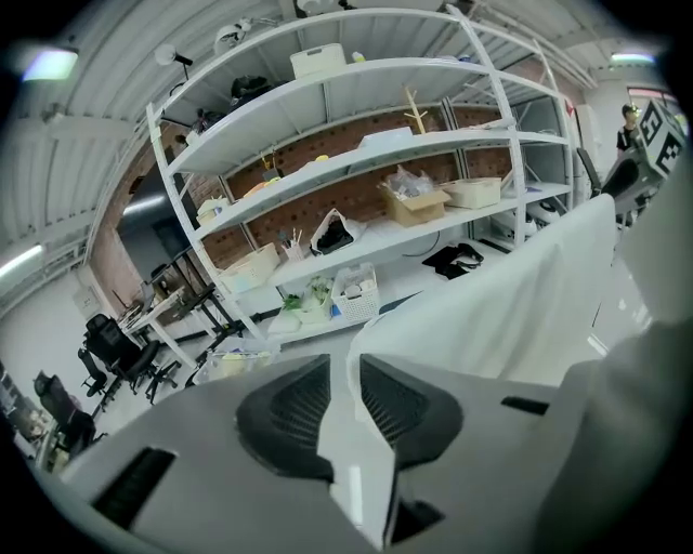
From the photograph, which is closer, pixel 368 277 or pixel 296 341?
pixel 368 277

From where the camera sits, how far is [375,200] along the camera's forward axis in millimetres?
1294

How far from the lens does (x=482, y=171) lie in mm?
1172

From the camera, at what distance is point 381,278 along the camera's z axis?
1.272 m

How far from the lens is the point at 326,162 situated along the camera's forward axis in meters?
0.606

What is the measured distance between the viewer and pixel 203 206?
0.677m

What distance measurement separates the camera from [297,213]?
4.275 feet

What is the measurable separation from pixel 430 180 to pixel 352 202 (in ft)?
2.159

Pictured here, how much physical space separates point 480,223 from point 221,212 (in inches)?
80.61

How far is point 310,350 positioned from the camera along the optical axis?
109.3 centimetres

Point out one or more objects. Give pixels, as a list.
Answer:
- cloth (509,315)

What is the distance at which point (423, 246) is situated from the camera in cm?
143.4

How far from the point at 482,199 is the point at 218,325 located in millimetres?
2397

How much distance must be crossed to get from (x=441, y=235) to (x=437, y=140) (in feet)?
3.145

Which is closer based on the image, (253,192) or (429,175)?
(253,192)

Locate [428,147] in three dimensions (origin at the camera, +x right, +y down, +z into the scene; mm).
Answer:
(444, -705, 703)

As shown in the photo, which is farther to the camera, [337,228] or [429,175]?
[429,175]

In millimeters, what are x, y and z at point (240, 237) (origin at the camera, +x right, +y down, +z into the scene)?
(-982, -361, 1343)
